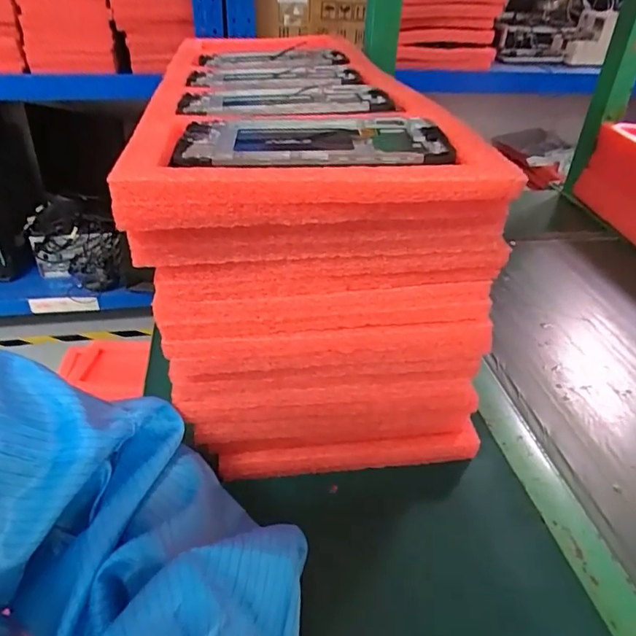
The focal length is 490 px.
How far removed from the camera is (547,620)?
0.32m

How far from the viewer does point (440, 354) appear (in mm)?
321

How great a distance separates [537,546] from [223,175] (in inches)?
12.92

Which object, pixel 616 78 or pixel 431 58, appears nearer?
pixel 616 78

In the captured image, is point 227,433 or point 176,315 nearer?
point 176,315

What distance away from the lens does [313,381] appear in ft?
1.08

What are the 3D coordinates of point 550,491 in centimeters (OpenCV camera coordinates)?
(18.6, 13.9, 39.5)

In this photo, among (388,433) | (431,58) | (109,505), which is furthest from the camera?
(431,58)

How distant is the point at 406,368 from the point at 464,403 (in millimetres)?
64

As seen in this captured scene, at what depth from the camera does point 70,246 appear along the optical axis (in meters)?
1.75

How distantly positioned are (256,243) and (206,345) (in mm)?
75

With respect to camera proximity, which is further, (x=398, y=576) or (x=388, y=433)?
(x=388, y=433)

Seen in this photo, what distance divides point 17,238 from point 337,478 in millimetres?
1773

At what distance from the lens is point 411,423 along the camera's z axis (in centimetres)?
37.8

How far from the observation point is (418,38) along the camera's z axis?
1517mm

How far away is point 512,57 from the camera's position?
1.60 meters

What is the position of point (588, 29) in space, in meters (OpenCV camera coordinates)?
(0.831, -0.885, 1.515)

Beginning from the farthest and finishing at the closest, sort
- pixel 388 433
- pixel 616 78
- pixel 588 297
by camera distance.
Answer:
pixel 616 78 > pixel 588 297 > pixel 388 433

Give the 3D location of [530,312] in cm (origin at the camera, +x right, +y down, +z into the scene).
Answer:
(26.5, -0.7, 61.5)

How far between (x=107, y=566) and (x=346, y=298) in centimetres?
19.3

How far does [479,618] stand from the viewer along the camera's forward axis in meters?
0.33

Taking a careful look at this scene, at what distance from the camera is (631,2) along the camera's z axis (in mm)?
699
